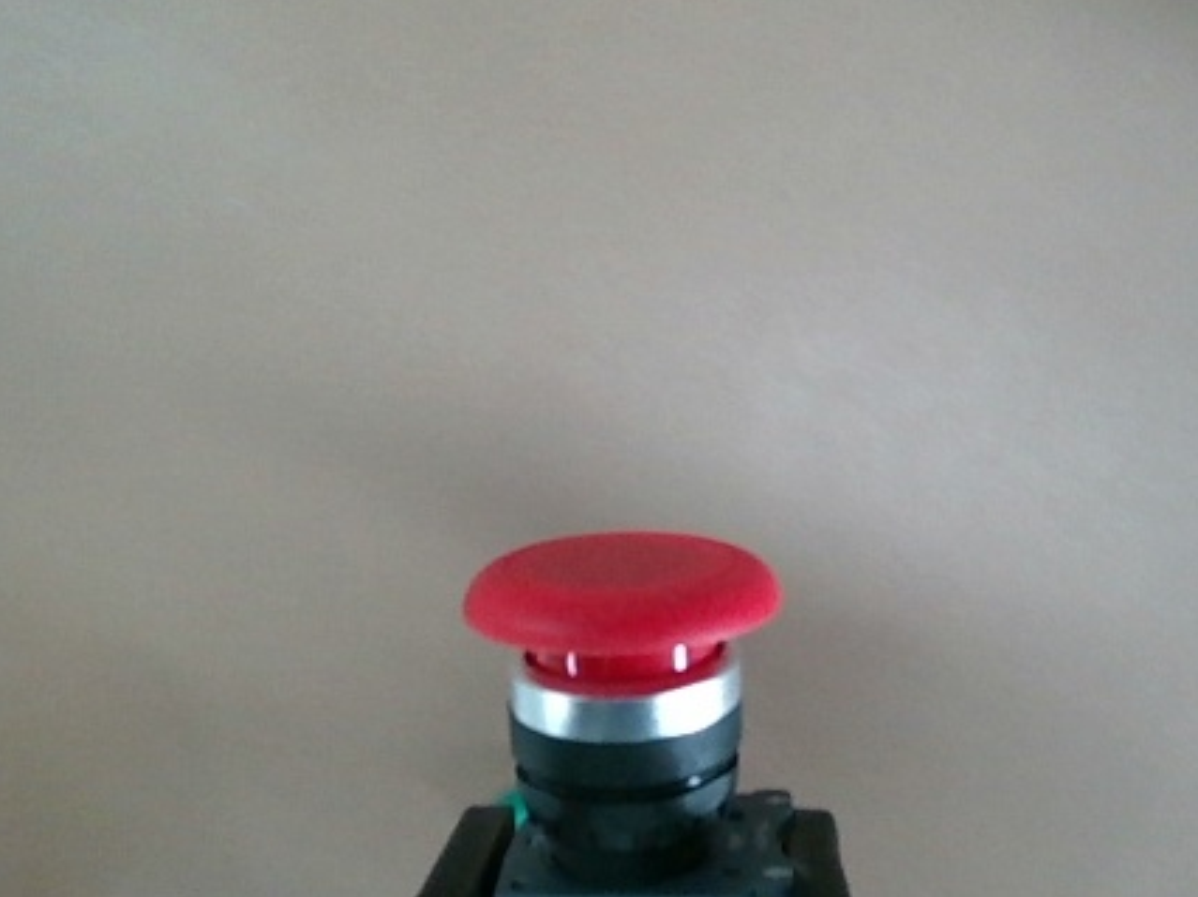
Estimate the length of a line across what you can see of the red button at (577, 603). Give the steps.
Real size ≈ 4.0 cm
Endpoints: (465, 603), (780, 603)
Size in pixels = 780 − 465 = 315 px
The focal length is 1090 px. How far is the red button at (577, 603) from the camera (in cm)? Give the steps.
Depth = focal length × real size ÷ size in pixels = 1090 × 4.0 ÷ 315 = 13.8 cm
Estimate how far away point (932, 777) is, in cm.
42.7
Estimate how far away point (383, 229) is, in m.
0.44
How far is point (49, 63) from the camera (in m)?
0.45
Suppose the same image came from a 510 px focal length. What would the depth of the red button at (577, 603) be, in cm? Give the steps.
Depth = focal length × real size ÷ size in pixels = 510 × 4.0 ÷ 315 = 6.5 cm
